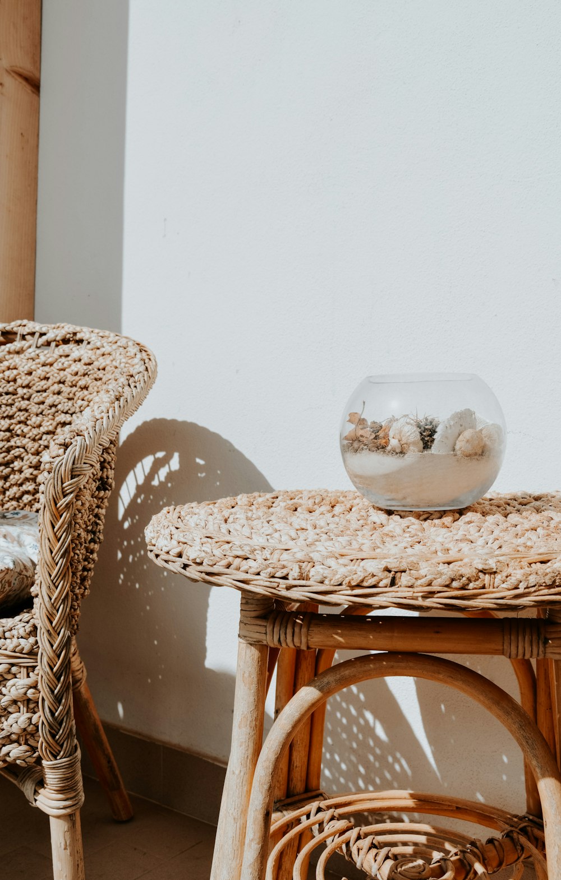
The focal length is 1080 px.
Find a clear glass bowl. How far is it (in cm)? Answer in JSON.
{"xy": [423, 440], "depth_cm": 116.0}
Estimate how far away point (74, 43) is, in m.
1.891
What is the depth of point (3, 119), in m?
1.918
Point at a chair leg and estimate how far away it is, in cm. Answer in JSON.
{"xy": [97, 742], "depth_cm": 164.1}
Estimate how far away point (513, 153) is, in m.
1.396
